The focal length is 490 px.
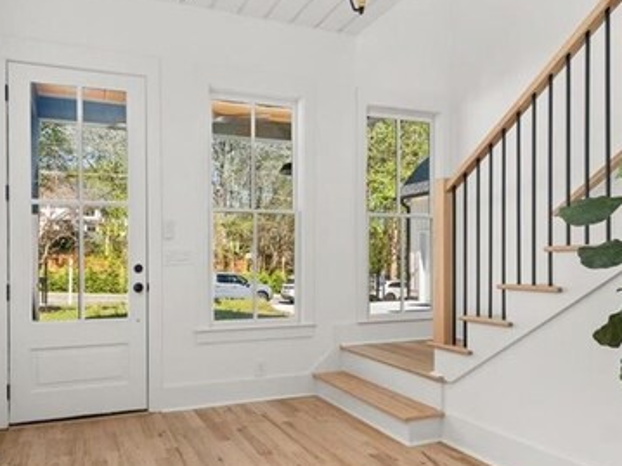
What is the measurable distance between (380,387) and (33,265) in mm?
2545

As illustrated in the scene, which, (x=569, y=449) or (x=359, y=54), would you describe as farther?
(x=359, y=54)

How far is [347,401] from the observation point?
3536 mm

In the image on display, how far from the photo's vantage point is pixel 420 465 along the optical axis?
266 centimetres

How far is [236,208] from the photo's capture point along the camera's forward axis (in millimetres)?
3821

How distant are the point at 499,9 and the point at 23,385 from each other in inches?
182

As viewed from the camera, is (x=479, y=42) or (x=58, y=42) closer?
(x=58, y=42)

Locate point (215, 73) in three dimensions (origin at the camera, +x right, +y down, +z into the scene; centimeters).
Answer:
(-73, -118, 372)

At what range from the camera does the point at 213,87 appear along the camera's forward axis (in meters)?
3.72

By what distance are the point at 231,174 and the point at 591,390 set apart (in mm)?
2629

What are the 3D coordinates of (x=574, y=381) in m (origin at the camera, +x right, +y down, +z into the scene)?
(1.13, 0.67, 2.37)

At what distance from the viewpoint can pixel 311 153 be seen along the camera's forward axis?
13.3ft

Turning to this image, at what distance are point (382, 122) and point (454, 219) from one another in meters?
1.64

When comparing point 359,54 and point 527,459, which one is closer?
point 527,459

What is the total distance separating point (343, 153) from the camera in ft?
13.8

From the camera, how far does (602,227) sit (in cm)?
266

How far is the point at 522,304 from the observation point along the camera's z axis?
262 centimetres

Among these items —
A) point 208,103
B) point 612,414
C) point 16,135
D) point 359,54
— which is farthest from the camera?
point 359,54

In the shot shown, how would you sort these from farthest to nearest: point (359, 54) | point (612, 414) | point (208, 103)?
point (359, 54) > point (208, 103) > point (612, 414)

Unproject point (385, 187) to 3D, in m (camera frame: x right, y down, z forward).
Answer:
(0.60, -0.37, 4.53)

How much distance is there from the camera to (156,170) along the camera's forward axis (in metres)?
3.43

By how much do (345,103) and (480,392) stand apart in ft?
8.13

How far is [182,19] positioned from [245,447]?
3.01 metres
